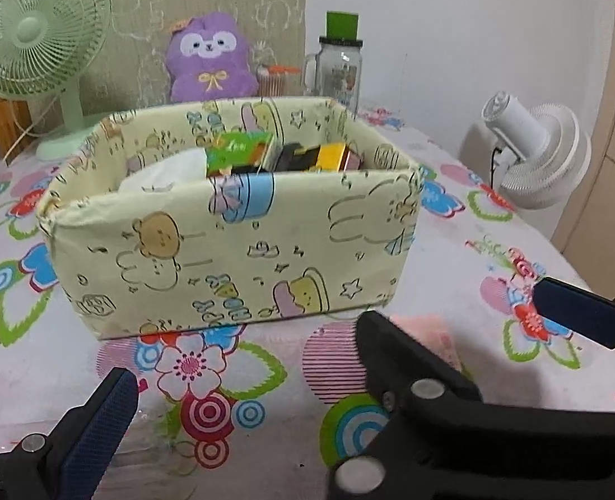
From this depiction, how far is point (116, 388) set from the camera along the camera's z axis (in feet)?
0.283

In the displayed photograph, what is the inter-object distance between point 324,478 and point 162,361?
110 mm

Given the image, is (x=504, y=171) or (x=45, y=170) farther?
(x=504, y=171)

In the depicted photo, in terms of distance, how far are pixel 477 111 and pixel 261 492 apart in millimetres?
929

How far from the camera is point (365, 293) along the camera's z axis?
209 millimetres

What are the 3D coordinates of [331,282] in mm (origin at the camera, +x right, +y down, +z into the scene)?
(14, 19, 196)

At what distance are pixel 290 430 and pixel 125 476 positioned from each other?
0.087 meters

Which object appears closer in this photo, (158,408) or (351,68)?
(158,408)

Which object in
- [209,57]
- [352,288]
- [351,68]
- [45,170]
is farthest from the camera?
[351,68]

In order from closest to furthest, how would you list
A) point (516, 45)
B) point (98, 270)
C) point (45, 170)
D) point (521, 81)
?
point (98, 270), point (45, 170), point (516, 45), point (521, 81)

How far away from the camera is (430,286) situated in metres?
0.247

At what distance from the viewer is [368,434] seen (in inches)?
6.13

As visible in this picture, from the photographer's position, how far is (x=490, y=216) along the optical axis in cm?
34.4

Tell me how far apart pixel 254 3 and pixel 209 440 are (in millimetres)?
663

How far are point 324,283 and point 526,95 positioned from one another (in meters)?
0.974

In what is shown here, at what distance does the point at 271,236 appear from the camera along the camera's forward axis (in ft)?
0.533

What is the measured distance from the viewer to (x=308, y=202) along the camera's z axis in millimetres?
155

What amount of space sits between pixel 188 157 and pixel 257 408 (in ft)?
0.540

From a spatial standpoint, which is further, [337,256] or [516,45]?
[516,45]

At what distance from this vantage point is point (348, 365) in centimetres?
18.9

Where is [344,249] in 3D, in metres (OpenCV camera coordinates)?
(0.019, -0.001, 0.182)

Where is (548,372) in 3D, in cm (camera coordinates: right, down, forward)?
(17.4, 8.0, 18.9)

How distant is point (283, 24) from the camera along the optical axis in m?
0.553
